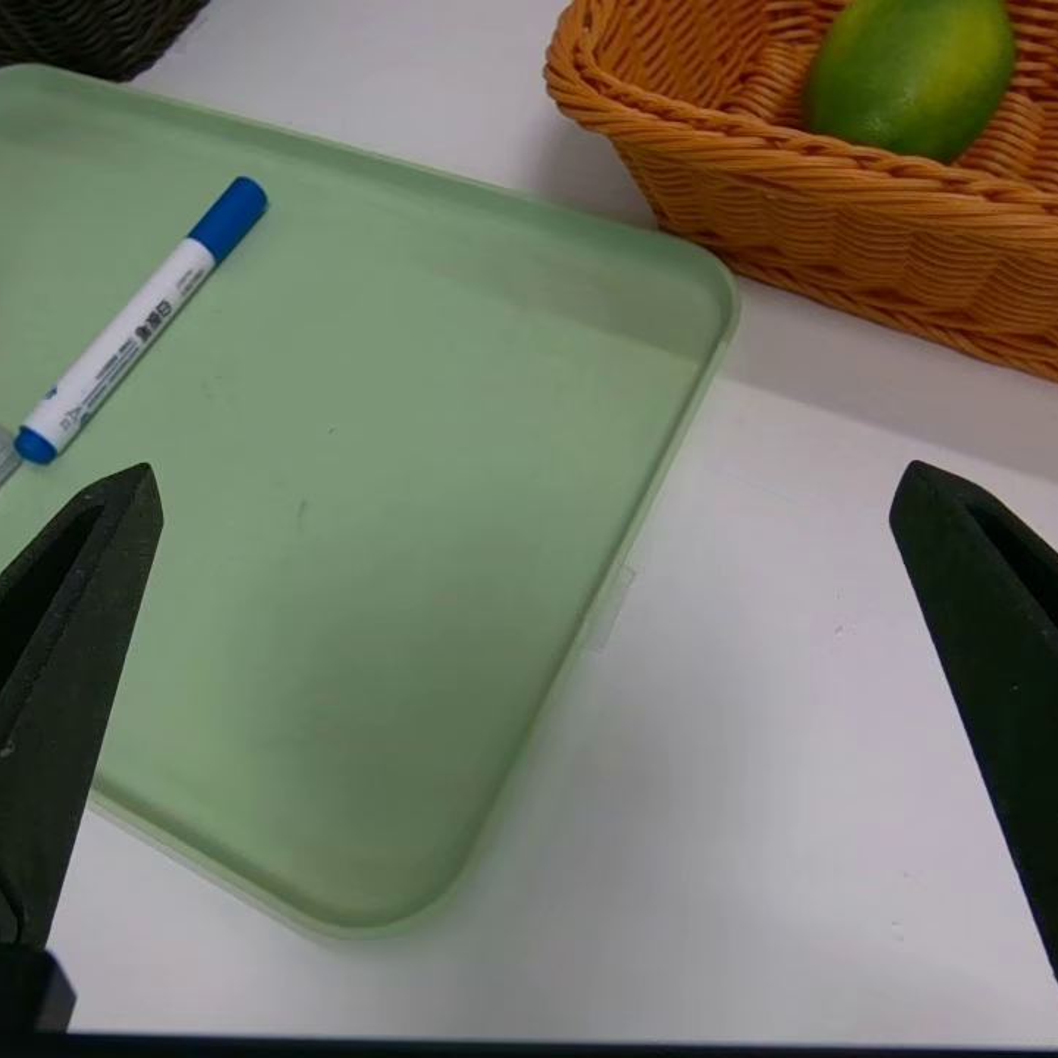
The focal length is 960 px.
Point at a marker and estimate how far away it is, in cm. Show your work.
Location: (122, 340)
Endpoints: (24, 457), (257, 184)
Size in pixels = sqrt((257 - 24)^2 + (457 - 184)^2) = 359 px
Real size ≈ 14.4 cm
Distance = focal length * real size / size in pixels = 960 * 14.4 / 359 = 38.5 cm
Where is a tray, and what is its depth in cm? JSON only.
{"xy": [404, 406], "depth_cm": 34.4}
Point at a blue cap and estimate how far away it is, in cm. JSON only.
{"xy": [221, 229], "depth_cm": 38.0}
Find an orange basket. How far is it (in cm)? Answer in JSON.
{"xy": [1017, 254], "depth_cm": 26.6}
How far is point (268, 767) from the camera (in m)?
0.286
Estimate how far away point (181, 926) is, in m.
0.268
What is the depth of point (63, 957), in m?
0.267
